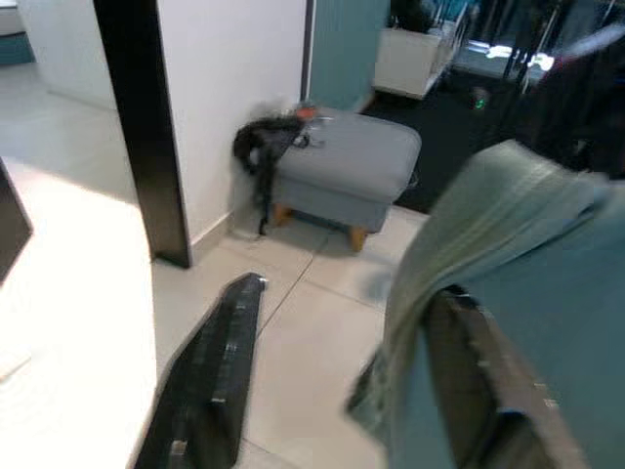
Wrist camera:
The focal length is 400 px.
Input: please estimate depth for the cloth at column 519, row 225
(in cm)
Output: 9.9
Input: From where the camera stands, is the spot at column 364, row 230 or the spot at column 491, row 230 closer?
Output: spot at column 491, row 230
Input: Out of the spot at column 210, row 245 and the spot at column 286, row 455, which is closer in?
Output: spot at column 286, row 455
